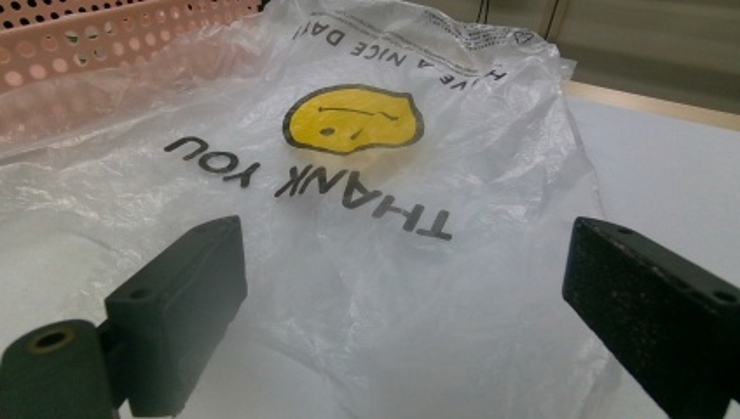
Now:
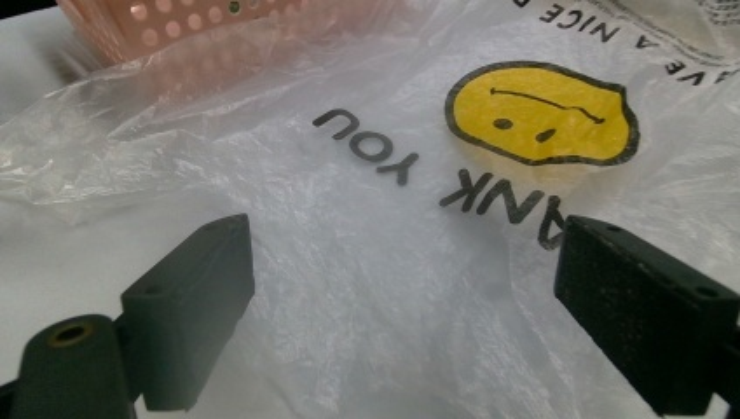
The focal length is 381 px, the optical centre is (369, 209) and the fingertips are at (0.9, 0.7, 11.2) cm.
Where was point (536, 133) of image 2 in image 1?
[351, 134]
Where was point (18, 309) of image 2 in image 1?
out of view
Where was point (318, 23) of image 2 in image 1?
[169, 71]
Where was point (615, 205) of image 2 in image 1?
[406, 174]
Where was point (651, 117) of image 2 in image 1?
[433, 113]
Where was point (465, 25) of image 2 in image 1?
[293, 62]
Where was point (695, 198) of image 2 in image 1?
[458, 160]
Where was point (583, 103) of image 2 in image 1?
[384, 109]
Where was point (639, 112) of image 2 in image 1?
[424, 110]
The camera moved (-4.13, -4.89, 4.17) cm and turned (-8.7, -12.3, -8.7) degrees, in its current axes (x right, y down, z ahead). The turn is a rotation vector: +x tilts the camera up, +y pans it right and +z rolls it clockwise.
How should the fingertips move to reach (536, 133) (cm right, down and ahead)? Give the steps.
In image 1: (351, 134)
Lens distortion: small
Without the rotation = (351, 134) rotated by (8.7, 12.3, 8.7) degrees = (451, 74)
Disparity in x = 451 - 536 = -85 px
Pixels from centre = 451 - 369 = 82 px
Depth = (focal length × move right - pixels from centre × move ahead) / disparity = (381 × (-4.13) - 82 × 4.17) / (-85) = (-1573.53 - 341.94) / (-85) = -1915.47 / (-85) = 22.5 cm
Right of the camera = (x - centre x) × depth / focal length = (536 - 369) × 22.5 / 381 = 9.9 cm
Down from the camera = (y - centre y) × depth / focal length = (133 - 209) × 22.5 / 381 = -4.5 cm
From the fingertips = (right, down, depth) - fingertips = (9.9, -4.5, 22.5) - (0.9, 0.7, 11.2) = (9.0, -5.2, 11.3) cm
Between the fingers? no
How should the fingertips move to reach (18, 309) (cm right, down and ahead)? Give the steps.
In image 1: out of view, so can't triangulate
Estimated depth ≈ 17.7 cm
Right of the camera ≈ -16.5 cm
Down from the camera ≈ 4.7 cm
From the fingertips = (right, down, depth) - fingertips = (-16.5, 4.7, 17.7) - (0.9, 0.7, 11.2) = (-17.4, 4.0, 6.5) cm
Between the fingers? no
